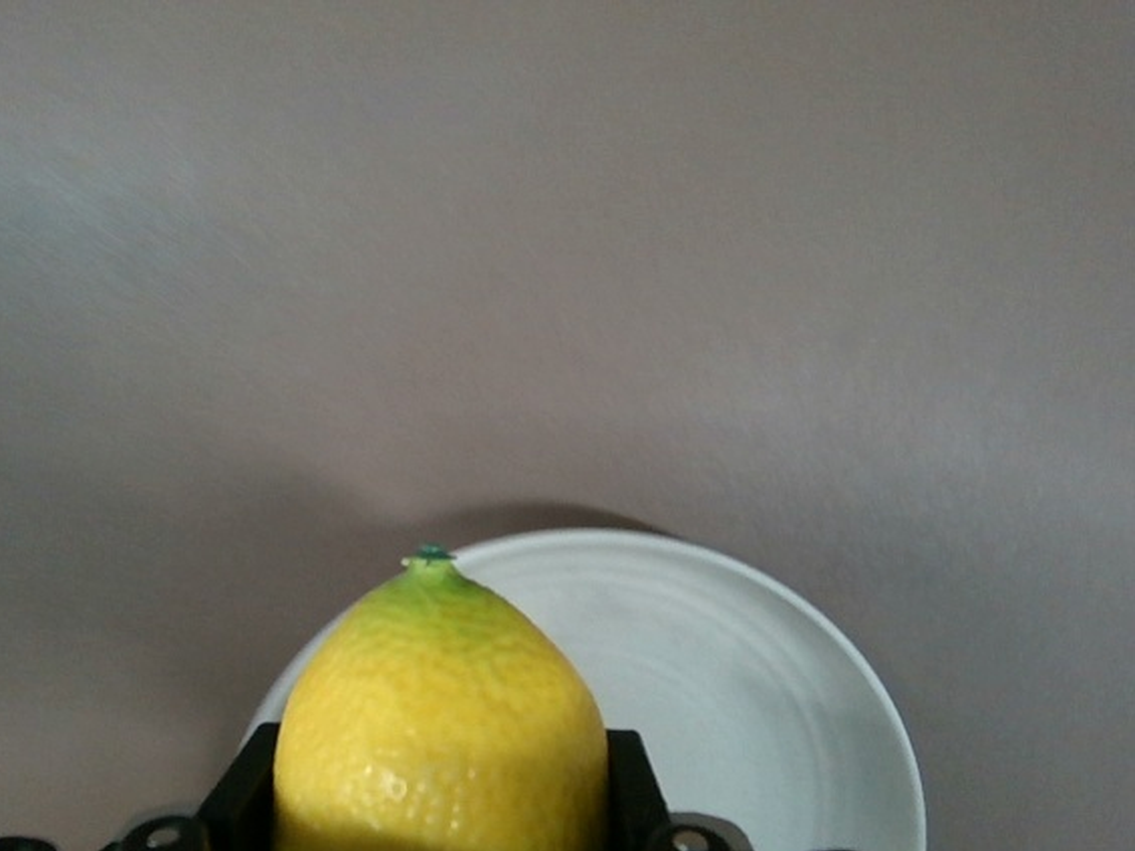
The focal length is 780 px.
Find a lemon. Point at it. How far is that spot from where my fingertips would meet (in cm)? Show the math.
Where the fingertips would meet: at (448, 786), depth: about 16.4 cm
Lemon: at (439, 775), depth: about 12.1 cm
Forward = object depth - fingertip depth = 12.1 - 16.4 = -4.3 cm
Right of the fingertips: about 0.1 cm
Down from the fingertips: about -1.8 cm
Distance = sqrt(forward^2 + right^2 + down^2) = sqrt((-4.3)^2 + 0.1^2 + (-1.8)^2) = 4.7 cm
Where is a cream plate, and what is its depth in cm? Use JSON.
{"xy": [769, 729], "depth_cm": 22.7}
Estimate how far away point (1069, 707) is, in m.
0.241
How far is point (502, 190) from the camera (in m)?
0.210
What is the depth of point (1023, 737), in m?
0.242
